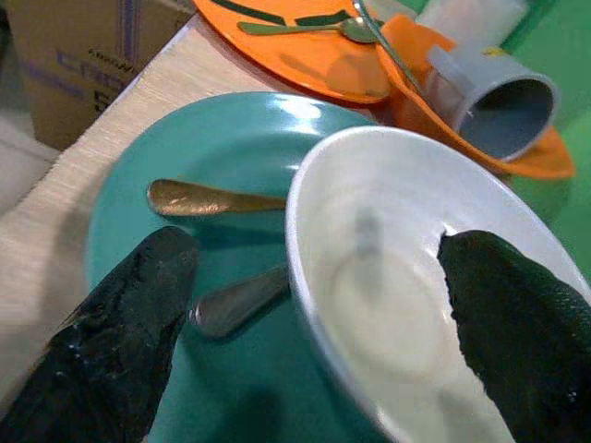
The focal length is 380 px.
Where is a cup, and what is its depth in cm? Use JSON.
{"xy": [487, 89], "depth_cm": 25.1}
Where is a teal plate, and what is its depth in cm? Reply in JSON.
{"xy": [255, 387], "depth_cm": 13.9}
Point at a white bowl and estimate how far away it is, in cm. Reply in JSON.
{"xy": [376, 193], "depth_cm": 18.2}
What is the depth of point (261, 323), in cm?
15.6
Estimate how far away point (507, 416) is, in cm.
7.5
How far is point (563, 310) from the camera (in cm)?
6.4
